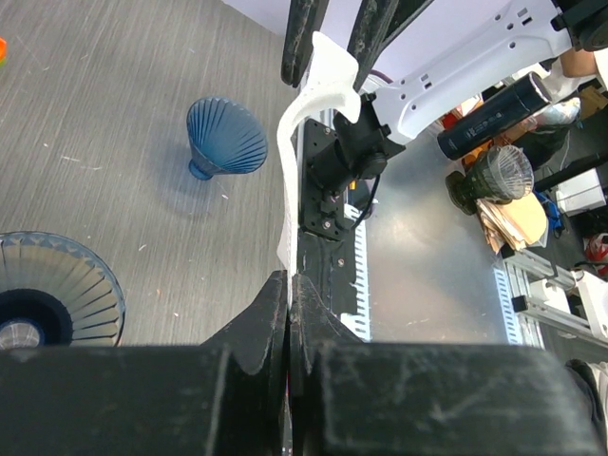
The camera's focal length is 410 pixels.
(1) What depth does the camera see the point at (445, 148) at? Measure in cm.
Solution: 87.1 cm
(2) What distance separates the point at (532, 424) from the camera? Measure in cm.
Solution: 3.1 cm
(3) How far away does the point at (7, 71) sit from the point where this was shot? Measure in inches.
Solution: 15.9 in
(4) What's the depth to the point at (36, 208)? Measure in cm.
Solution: 37.0 cm
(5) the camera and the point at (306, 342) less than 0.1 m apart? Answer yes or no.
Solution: Yes
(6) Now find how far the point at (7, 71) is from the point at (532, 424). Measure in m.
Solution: 0.519 m
